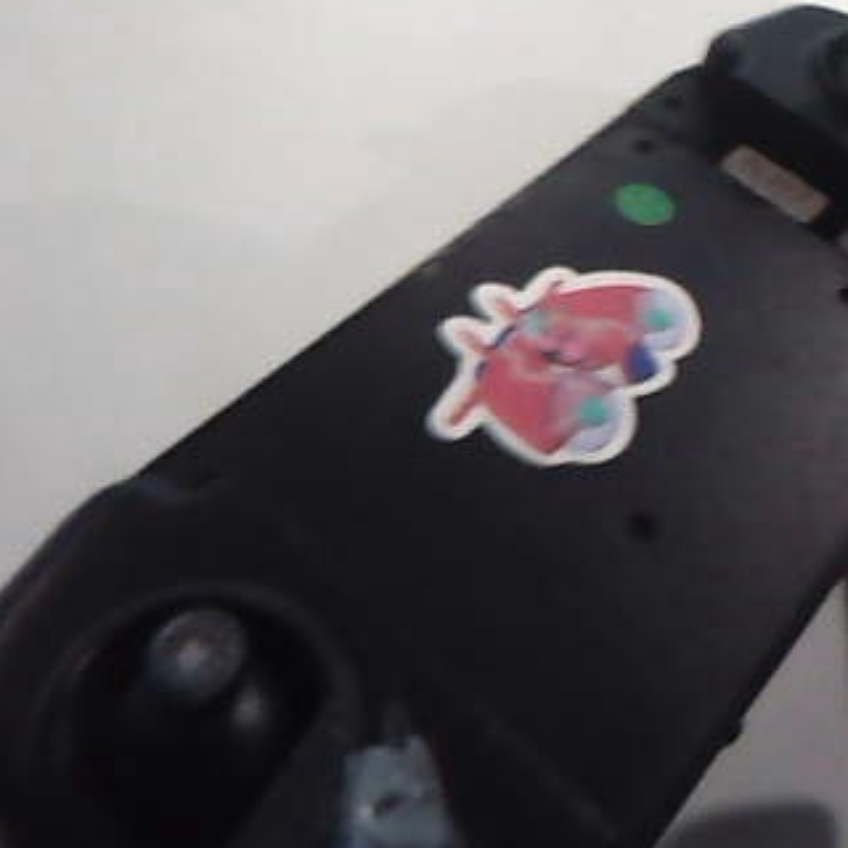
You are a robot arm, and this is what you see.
1. lateral offset of the red cartoon sticker from the gripper fingers? Answer in metres.
right by 0.022 m
2. From this vantage point, how far off is the red cartoon sticker? Answer in metres.
around 0.187 m
